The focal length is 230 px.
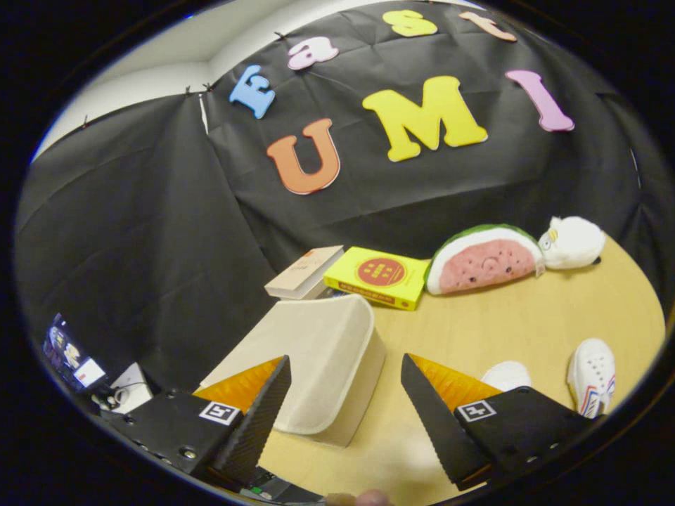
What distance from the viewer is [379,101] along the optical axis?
2.042 feet

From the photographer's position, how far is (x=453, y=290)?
489 millimetres

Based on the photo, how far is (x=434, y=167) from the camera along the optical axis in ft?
2.17

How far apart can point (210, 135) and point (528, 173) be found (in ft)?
4.82

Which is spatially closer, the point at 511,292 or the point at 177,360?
the point at 511,292

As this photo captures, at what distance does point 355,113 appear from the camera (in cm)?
68.5

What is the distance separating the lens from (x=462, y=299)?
19.20 inches

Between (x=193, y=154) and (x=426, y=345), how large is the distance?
4.338 feet

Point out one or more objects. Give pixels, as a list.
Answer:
- closed cream box (317, 351)

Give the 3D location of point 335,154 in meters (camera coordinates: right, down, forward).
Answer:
(-0.012, -0.437, 0.799)

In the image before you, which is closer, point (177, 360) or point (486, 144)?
point (486, 144)

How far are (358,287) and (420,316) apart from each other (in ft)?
0.61

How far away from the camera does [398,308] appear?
559mm

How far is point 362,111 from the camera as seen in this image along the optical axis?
670 mm

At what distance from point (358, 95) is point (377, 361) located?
0.94 meters

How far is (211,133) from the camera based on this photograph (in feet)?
3.05

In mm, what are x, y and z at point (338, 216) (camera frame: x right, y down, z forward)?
(3, -172, 912)

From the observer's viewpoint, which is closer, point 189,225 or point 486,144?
point 486,144
